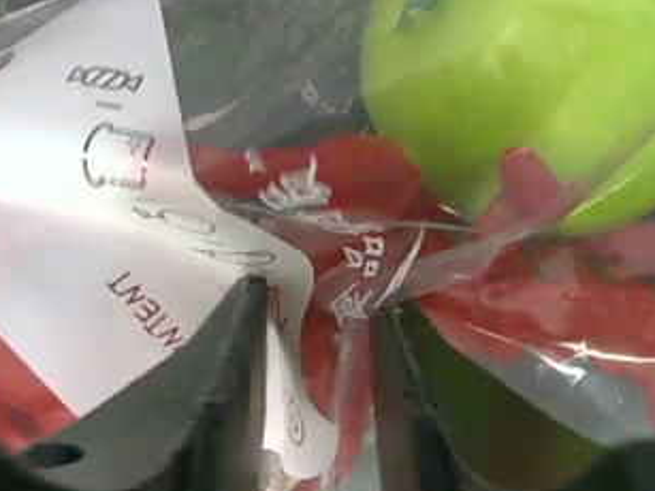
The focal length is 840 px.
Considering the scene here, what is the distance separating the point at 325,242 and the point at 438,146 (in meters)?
0.050

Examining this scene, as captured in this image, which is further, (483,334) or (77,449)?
(483,334)

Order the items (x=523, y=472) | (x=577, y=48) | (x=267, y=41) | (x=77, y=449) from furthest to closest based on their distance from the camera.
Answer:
1. (x=267, y=41)
2. (x=577, y=48)
3. (x=77, y=449)
4. (x=523, y=472)

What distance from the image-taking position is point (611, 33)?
0.561 feet

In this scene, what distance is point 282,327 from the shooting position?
14.2cm

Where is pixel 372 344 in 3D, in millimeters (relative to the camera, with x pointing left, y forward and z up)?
(-8, 146, -17)

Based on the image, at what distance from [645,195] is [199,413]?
0.139 meters

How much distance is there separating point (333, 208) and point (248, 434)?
4.3 centimetres

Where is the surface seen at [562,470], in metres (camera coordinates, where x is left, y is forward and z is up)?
(-0.019, 0.070, -0.019)

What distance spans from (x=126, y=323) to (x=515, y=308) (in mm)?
71

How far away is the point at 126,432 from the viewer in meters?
0.083

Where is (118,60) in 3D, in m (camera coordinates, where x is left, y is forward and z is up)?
(0.034, 0.135, 0.030)

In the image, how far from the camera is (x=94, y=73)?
0.435ft

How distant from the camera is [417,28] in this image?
0.184 m

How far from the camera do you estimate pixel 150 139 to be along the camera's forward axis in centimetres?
12.8

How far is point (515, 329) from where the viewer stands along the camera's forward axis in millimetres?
157

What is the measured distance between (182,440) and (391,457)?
0.038m

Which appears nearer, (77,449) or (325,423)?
(77,449)

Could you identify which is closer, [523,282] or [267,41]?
[523,282]

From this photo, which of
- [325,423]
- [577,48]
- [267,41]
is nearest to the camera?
[325,423]

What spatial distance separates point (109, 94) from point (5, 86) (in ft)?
0.053

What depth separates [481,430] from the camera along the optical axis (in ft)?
0.270

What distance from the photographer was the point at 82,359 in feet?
0.437
